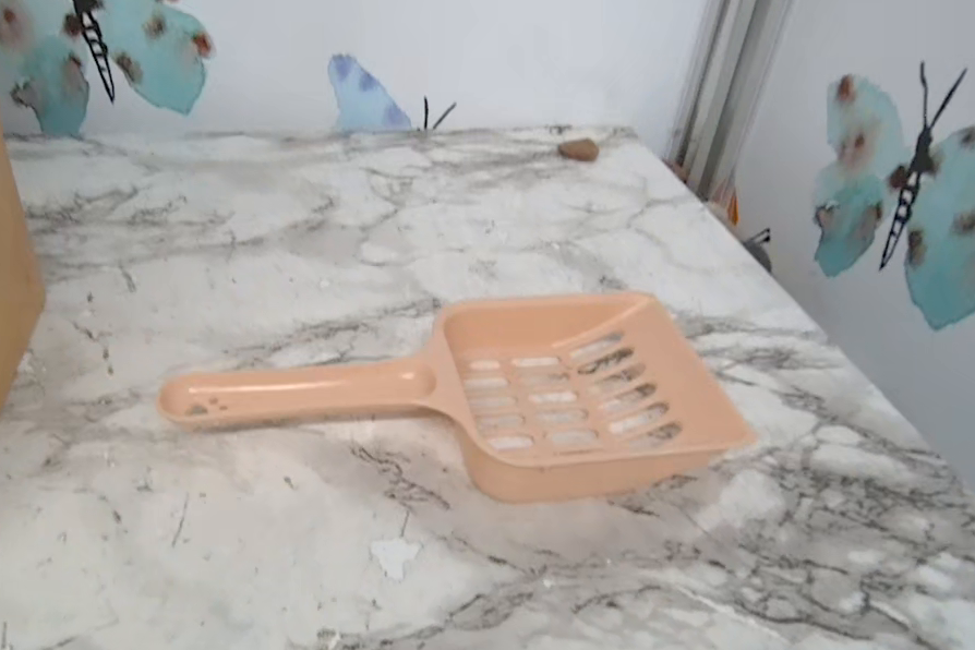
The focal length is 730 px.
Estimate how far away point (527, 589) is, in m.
0.22
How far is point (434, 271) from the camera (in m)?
0.35
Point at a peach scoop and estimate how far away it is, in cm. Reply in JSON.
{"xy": [536, 400], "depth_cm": 27.9}
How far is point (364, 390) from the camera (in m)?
0.26
